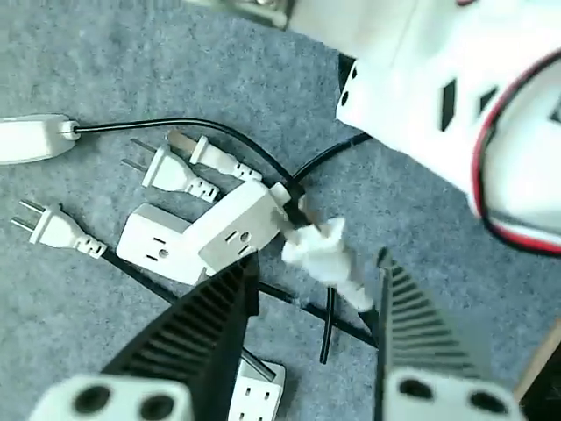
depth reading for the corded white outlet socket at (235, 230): 20.4cm
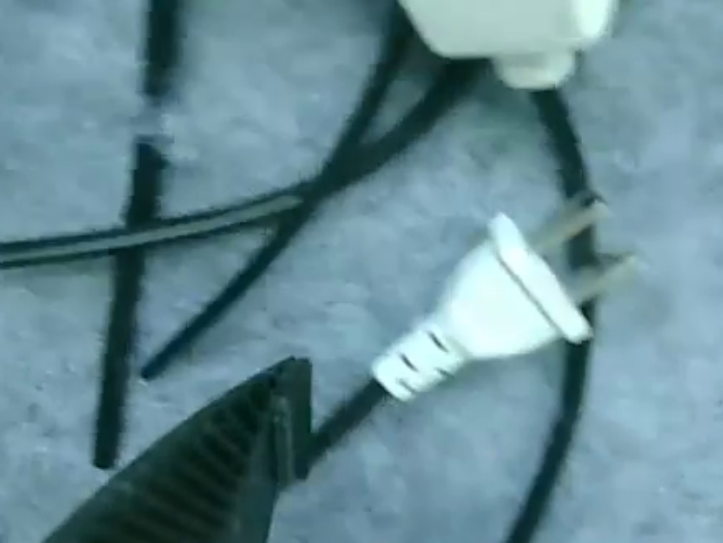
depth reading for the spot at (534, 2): 11.8cm
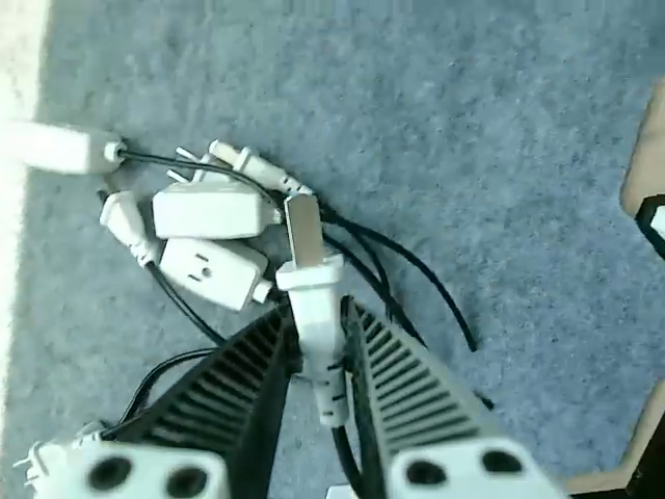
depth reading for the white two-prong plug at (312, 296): 12.1cm
